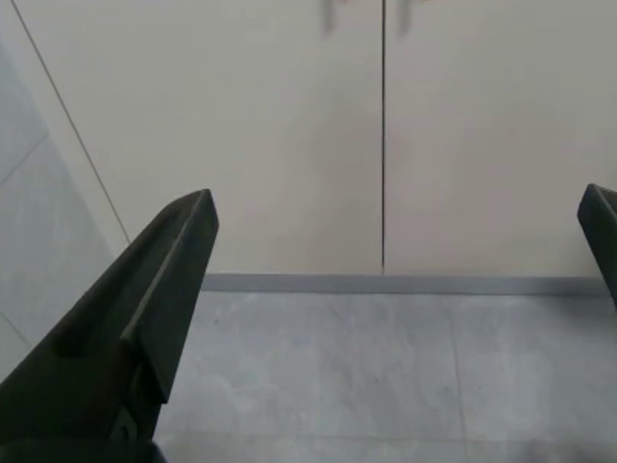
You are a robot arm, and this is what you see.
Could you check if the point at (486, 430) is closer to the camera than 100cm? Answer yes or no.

yes

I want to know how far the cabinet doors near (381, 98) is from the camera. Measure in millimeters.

587mm

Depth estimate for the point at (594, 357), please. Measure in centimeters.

76.5cm

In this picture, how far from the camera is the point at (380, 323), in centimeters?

86.3cm

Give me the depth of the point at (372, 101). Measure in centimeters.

59.1cm

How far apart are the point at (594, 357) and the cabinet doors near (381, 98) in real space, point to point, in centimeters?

56.1cm

